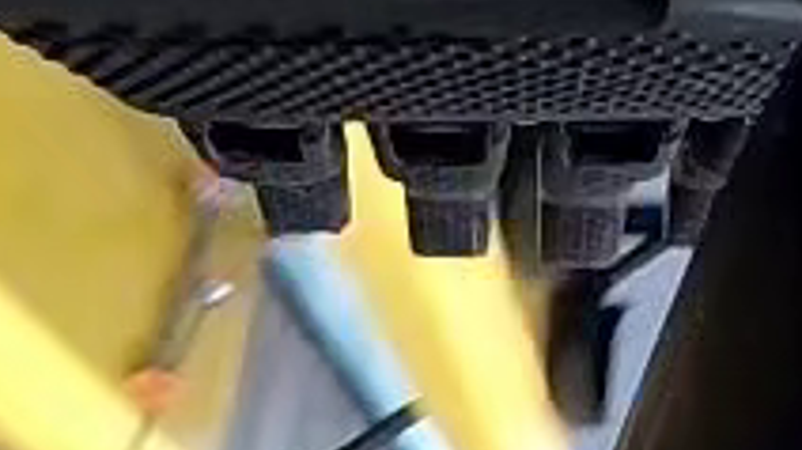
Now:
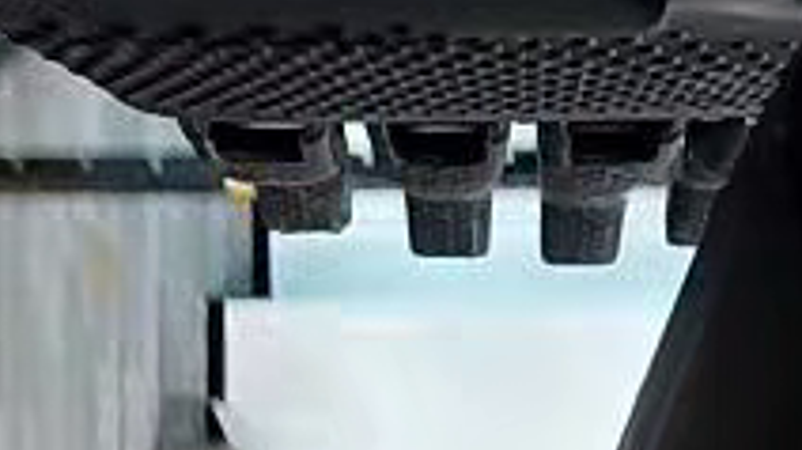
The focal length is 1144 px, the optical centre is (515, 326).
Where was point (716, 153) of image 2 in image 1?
on the gripper
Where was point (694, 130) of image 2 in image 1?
on the gripper
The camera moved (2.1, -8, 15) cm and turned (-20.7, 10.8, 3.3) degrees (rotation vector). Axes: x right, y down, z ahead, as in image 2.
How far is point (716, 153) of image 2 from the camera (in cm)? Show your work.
Match in image 1: it moves with the camera, so can't triangulate
Depth ≈ 13.1 cm
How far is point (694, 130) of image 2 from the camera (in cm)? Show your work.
Match in image 1: it moves with the camera, so can't triangulate
Depth ≈ 12.9 cm
